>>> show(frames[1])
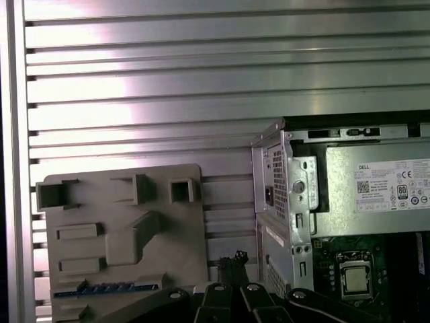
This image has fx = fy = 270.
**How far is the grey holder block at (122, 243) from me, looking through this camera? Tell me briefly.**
It's roughly 0.230 m from the lens.

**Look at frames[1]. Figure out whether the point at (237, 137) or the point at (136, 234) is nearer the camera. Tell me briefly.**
the point at (136, 234)

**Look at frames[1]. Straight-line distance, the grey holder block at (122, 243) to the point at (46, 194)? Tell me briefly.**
It comes to 0.177 m.

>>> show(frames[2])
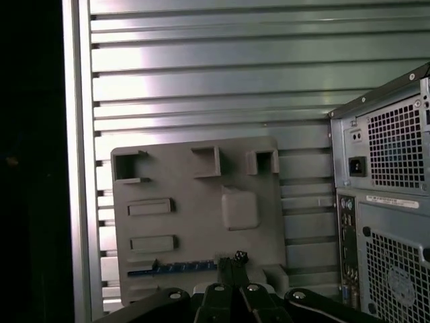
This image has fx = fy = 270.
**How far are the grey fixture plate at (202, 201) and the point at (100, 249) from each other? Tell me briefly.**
Somewhere around 0.149 m.

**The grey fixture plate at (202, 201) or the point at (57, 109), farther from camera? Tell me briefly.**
It's the point at (57, 109).

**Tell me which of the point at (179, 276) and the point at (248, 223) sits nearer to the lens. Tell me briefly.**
The point at (248, 223) is closest.

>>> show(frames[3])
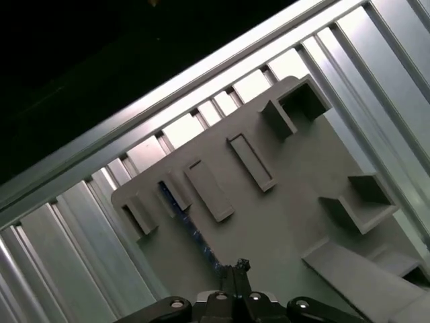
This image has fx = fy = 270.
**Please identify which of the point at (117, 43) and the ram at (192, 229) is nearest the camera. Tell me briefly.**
the ram at (192, 229)

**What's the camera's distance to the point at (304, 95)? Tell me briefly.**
0.224 m, roughly.

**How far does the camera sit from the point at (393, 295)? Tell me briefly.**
0.127 m or so.

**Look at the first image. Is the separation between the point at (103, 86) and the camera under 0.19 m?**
no

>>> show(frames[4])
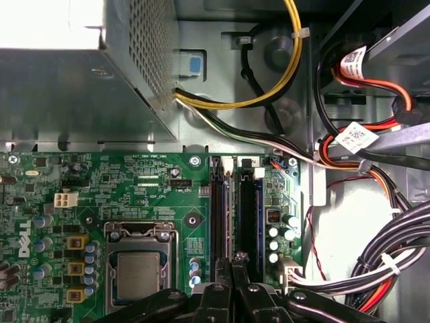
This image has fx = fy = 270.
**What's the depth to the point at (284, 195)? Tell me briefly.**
0.198 m.

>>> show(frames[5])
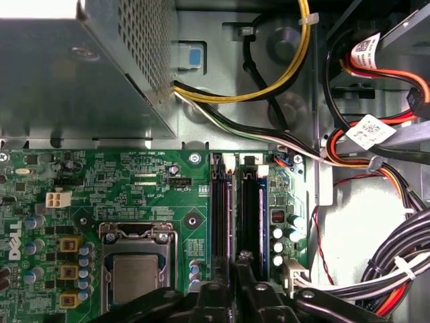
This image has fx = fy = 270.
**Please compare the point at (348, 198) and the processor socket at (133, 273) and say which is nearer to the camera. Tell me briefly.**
The processor socket at (133, 273), I think.

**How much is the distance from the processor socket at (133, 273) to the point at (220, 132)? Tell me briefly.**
About 0.114 m.

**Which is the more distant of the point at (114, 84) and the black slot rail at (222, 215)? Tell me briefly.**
That would be the black slot rail at (222, 215).

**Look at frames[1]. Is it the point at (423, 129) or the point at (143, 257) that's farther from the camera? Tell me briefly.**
The point at (143, 257) is deeper.

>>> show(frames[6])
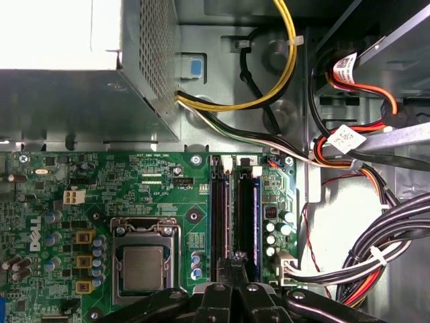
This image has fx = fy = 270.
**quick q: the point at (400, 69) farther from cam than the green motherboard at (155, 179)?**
no

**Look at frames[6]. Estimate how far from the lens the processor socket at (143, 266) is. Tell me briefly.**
Looks like 0.197 m.

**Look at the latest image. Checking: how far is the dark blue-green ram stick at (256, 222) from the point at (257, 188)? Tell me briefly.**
Just about 0.024 m.

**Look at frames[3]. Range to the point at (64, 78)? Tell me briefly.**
I'd say 1.007 m.

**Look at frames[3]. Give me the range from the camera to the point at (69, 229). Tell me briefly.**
It's roughly 0.248 m from the lens.

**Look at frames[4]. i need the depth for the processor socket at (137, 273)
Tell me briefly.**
The processor socket at (137, 273) sits about 0.187 m away.

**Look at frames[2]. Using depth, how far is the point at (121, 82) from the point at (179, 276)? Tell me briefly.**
The distance is about 0.266 m.

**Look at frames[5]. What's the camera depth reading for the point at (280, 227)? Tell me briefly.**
0.181 m from the camera.

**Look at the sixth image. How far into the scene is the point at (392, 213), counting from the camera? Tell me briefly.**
Maybe 0.158 m.

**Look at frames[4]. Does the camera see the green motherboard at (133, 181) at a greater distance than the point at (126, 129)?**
yes

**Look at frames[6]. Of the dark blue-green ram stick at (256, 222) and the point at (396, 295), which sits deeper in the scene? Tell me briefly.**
Probably the point at (396, 295).

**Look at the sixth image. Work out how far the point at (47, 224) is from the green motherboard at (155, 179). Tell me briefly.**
Close to 0.089 m.

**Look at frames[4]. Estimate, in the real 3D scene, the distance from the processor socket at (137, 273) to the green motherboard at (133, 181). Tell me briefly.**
I get 0.065 m.

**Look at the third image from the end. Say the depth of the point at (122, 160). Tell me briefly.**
0.197 m.

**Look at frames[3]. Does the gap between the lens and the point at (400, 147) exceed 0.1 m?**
yes

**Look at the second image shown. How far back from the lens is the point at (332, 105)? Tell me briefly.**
The point at (332, 105) sits about 0.361 m away.

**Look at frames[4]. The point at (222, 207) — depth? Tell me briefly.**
Roughly 0.192 m.

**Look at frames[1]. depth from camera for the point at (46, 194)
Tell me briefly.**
Roughly 0.339 m from the viewpoint.

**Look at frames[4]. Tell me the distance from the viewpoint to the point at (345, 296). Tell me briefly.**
About 0.174 m.

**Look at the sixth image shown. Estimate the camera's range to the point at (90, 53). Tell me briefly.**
About 0.066 m from the camera.

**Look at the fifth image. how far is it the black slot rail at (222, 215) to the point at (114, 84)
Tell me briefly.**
roughly 0.119 m

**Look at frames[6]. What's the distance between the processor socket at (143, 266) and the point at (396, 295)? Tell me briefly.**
My estimate is 0.214 m.

